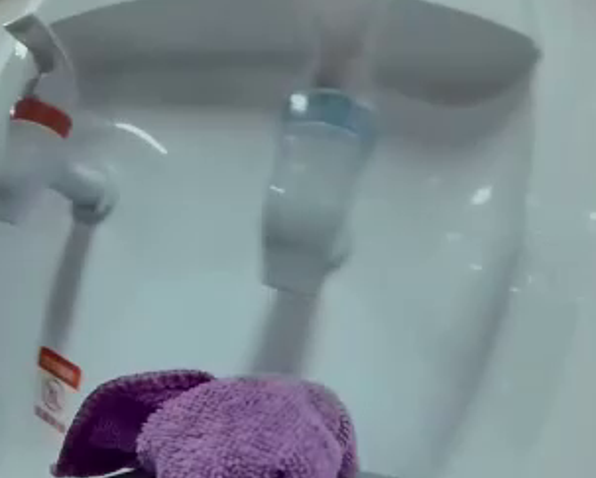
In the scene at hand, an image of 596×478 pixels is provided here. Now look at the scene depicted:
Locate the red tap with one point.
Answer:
[56,152]

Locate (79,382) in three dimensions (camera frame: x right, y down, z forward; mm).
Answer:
(-84, 51, 86)

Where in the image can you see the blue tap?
[315, 203]

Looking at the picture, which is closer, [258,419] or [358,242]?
[258,419]

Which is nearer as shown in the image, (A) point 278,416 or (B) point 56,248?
(A) point 278,416

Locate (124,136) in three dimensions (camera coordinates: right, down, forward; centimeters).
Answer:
(-6.8, -4.5, 11.2)

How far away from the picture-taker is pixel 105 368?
87 millimetres

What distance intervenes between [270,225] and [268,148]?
28mm

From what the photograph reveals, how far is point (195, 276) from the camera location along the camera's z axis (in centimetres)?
9.3

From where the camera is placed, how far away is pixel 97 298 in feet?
0.308

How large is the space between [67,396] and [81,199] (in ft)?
0.262

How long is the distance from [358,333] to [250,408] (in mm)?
38

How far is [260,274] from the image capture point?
3.58 inches

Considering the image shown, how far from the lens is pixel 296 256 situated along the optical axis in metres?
0.093

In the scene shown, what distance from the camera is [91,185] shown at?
0.338 feet

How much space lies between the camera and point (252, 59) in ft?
0.353

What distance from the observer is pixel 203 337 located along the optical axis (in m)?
0.087

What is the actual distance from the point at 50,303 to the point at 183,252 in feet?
0.214
